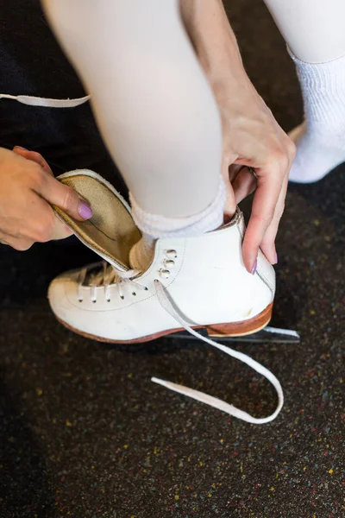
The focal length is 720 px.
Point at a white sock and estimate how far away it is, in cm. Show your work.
Location: (172, 227)
Edge pixels: (130, 251), (224, 205)
Size in the image = √((224 - 130)² + (251 - 205)²) = 105 px
Actual size ≈ 9.4 cm
Depth = focal length · actual size / size in the image = 720 · 9.4 / 105 = 64.5 cm
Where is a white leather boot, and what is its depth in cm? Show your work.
Location: (164, 285)
Edge pixels: (57, 211), (264, 326)
Size in the image = √((264 - 57)² + (326 - 211)²) = 237 px
Actual size ≈ 26.0 cm
Depth = focal length · actual size / size in the image = 720 · 26.0 / 237 = 79.0 cm
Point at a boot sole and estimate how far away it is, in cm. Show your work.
Location: (210, 328)
Edge pixels: (65, 326), (270, 319)
Size in the image = √((270 - 65)² + (326 - 319)²) = 205 px
Actual size ≈ 23.4 cm
Depth = focal length · actual size / size in the image = 720 · 23.4 / 205 = 82.2 cm
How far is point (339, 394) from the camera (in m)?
0.829
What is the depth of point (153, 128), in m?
0.582
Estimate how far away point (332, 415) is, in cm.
82.2
